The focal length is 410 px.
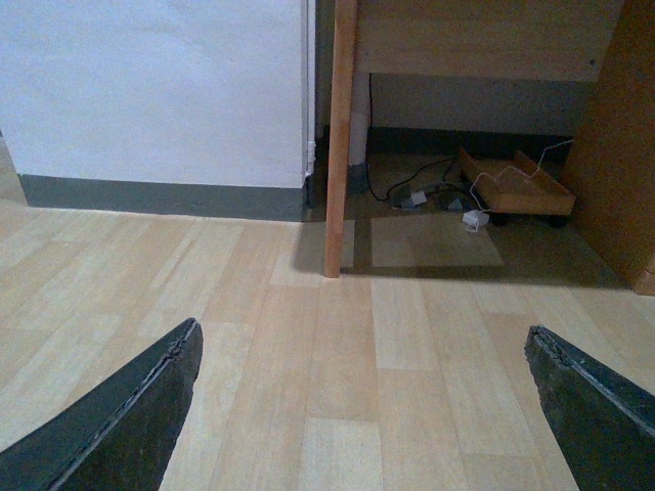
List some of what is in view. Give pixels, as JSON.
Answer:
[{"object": "low wooden trolley", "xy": [516, 189]}]

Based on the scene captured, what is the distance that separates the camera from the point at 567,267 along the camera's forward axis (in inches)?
42.81

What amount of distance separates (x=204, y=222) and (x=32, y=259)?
43.9 centimetres

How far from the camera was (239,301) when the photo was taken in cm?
91.3

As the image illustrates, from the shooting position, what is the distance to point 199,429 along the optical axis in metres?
0.647

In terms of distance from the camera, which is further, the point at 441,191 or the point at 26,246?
the point at 441,191

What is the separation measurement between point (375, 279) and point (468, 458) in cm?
47.4

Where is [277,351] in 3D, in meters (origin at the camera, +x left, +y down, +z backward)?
(0.095, 0.194, -0.794)

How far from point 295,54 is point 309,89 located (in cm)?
9.6

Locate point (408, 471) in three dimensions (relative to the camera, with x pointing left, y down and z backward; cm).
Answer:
(-12.0, 32.3, -59.6)

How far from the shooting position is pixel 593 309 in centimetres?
93.1

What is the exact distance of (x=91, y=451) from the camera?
0.202ft

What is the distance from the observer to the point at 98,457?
63mm

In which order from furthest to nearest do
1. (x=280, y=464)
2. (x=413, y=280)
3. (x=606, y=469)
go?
(x=413, y=280) → (x=280, y=464) → (x=606, y=469)

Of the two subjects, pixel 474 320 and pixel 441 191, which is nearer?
pixel 474 320

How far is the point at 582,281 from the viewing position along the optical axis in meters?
1.028

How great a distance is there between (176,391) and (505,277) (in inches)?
41.89

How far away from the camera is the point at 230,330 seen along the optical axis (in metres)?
0.836
